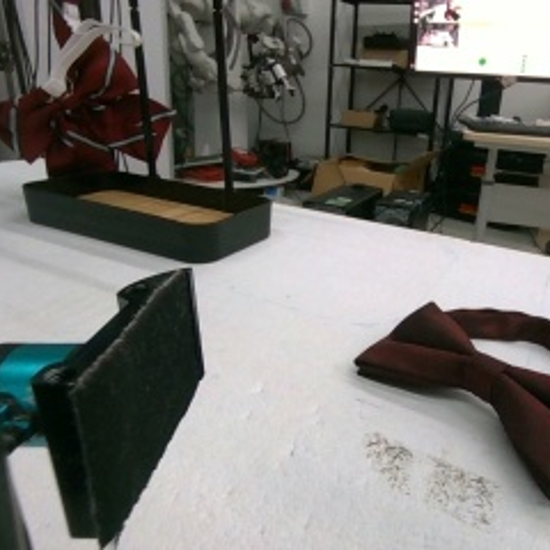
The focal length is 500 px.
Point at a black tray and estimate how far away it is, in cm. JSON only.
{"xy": [198, 244], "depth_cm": 35.1}
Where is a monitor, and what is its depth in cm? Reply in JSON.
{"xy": [523, 40], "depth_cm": 158.1}
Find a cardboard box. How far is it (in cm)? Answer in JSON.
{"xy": [344, 170], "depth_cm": 273.0}
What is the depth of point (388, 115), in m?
3.022
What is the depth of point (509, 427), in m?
0.191
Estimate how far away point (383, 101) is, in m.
3.271
